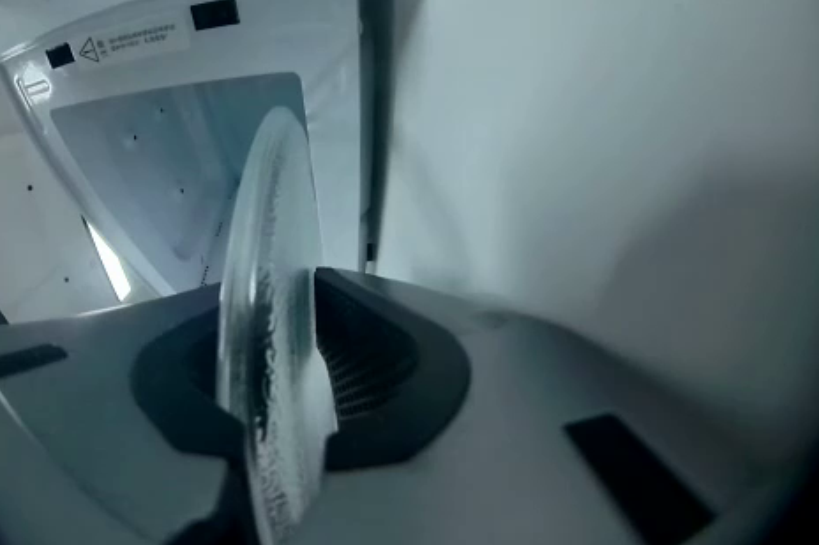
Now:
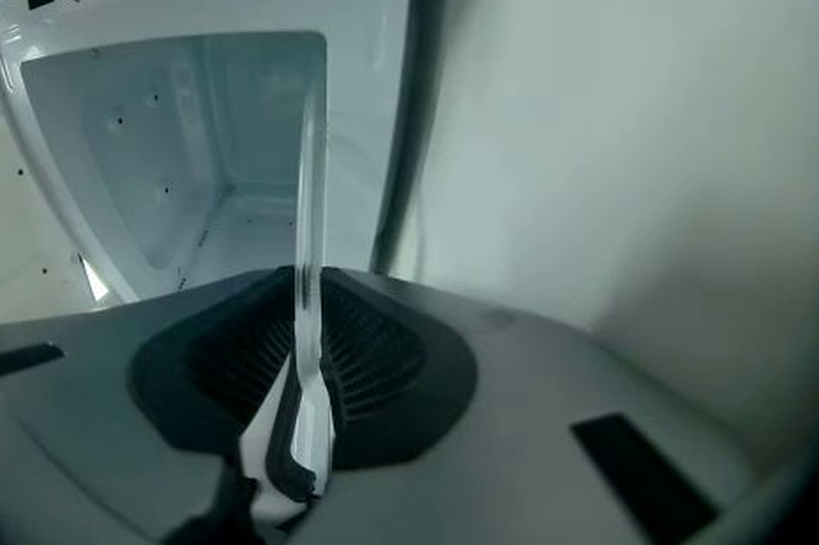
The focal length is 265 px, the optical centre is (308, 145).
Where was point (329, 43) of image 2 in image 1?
[302, 79]
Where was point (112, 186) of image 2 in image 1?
[137, 195]
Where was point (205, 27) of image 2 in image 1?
[207, 76]
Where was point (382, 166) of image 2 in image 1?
[355, 163]
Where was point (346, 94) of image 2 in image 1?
[320, 114]
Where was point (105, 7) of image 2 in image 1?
[122, 65]
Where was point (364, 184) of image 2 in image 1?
[344, 177]
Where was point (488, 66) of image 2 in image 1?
[417, 93]
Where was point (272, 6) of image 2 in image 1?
[255, 57]
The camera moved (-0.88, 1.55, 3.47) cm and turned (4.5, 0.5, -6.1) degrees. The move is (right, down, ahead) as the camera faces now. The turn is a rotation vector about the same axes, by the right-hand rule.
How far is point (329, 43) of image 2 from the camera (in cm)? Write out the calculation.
Match in image 1: (302, 79)
Lens distortion: small
Corrected for the turn = (302, 79) rotated by (-4.5, -0.5, 6.1) degrees = (306, 100)
Disparity in y = 100 − 43 = 57 px
Pixels from centre = 100 − 145 = -45 px
Depth = (focal length × move down − pixels from centre × move ahead) ÷ disparity = (265 × 1.55 − (-45) × 3.47) ÷ 57 = (410.75 − (-156.15)) ÷ 57 = 566.9 ÷ 57 = 9.9 cm
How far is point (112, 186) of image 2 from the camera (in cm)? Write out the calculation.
Match in image 1: (137, 195)
Lens distortion: too large to triangulate
Depth by eye ≈ 19.8 cm
